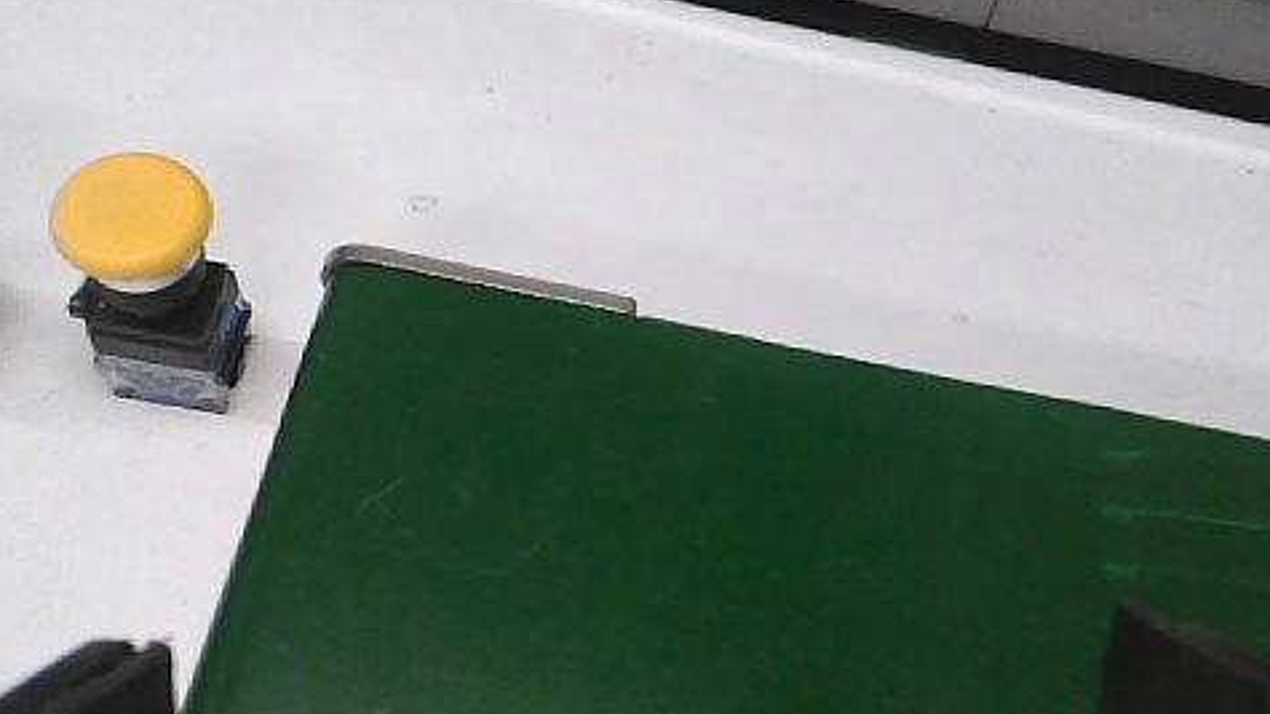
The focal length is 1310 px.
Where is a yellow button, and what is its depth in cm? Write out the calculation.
Pixel: (135, 215)
Edge pixels: (52, 216), (212, 216)
Size in pixels = 212 − 52 = 160 px
Actual size ≈ 3.7 cm
Depth = focal length × actual size ÷ size in pixels = 1310 × 3.7 ÷ 160 = 30.3 cm
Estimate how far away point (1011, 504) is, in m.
0.32
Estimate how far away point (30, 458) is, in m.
0.37
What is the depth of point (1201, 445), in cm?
33.4
